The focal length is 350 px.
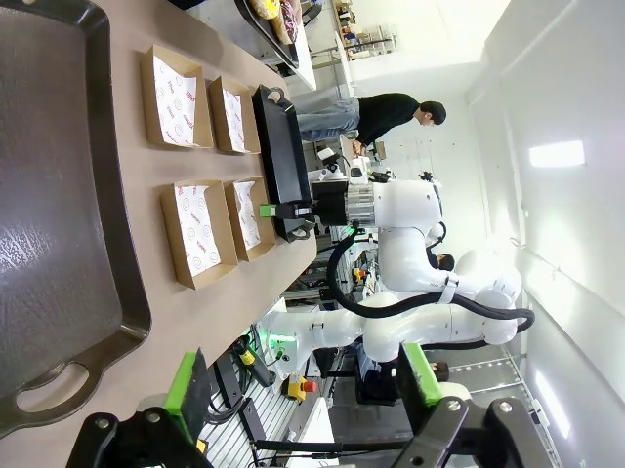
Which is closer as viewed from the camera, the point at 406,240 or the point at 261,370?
the point at 406,240

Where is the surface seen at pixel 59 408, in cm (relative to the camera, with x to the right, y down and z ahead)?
(-20.7, 13.9, 21.2)

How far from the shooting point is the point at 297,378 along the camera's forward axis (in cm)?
109.7

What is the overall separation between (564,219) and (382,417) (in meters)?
2.901

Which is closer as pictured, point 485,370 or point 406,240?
point 406,240

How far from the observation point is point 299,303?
2.631 metres

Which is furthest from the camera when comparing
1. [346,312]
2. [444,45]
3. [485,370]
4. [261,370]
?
[485,370]

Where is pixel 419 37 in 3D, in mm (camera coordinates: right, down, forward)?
(1350, -2520, 3792)

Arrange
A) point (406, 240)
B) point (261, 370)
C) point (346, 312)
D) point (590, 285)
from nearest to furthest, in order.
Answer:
point (406, 240) → point (261, 370) → point (346, 312) → point (590, 285)

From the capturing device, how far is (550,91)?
7.590 feet

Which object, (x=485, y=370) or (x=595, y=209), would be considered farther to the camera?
(x=485, y=370)

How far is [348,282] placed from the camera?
254.9 centimetres

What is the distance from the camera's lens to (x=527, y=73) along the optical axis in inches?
103.45

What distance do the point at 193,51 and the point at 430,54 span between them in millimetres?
4161

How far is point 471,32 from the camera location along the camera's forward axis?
3530mm

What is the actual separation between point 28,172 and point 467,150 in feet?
16.590

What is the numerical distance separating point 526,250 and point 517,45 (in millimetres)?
2218

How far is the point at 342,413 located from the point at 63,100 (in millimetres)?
4294

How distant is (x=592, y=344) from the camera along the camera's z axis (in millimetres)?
2138

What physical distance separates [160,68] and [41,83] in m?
0.222

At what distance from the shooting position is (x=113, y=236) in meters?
0.333

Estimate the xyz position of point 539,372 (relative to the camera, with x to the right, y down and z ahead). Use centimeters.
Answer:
(255.5, 150.9, 318.3)

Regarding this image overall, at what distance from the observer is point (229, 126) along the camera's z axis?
645mm
